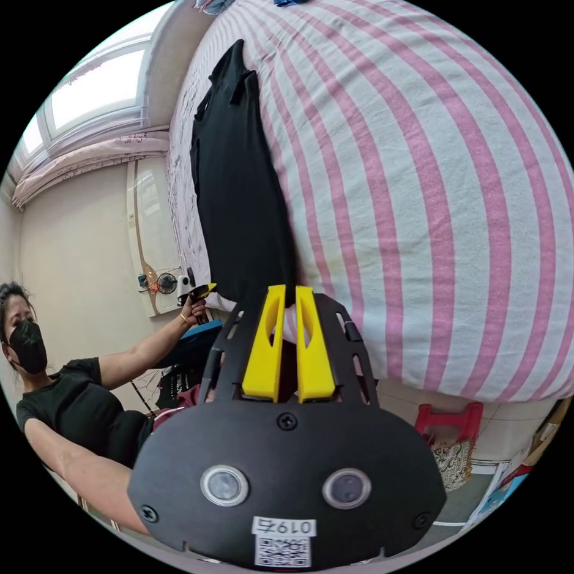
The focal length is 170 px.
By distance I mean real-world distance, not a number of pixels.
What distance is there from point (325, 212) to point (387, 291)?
0.302 feet

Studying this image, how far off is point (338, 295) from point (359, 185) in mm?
108

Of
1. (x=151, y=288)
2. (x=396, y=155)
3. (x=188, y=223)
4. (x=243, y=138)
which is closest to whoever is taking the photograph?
(x=396, y=155)

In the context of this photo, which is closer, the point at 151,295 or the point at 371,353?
the point at 371,353

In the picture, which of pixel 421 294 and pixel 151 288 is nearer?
pixel 421 294

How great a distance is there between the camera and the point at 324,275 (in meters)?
0.182

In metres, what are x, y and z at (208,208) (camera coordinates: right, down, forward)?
(-0.242, -0.240, 0.465)

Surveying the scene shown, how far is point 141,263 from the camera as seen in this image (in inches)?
61.00

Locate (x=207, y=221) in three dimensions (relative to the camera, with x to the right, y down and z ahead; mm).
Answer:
(-258, -214, 501)

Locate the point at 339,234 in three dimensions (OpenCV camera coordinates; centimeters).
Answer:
(4.8, -4.8, 14.8)

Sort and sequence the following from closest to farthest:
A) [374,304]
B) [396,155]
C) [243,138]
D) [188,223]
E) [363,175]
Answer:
[396,155], [363,175], [374,304], [243,138], [188,223]

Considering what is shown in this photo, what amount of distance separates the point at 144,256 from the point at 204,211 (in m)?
1.781

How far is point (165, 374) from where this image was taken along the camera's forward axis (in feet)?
4.210

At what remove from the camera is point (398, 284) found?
0.112 m

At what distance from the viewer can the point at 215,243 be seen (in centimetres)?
48.4

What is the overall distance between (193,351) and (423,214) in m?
1.396

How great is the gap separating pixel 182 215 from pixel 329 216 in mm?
1405

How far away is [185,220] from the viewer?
1063 mm

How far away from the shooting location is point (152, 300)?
1537 millimetres

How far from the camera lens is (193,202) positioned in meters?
0.753

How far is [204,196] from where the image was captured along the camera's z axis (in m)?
0.473

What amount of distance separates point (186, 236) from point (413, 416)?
204.1cm

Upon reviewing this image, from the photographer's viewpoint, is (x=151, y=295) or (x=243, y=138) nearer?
(x=243, y=138)
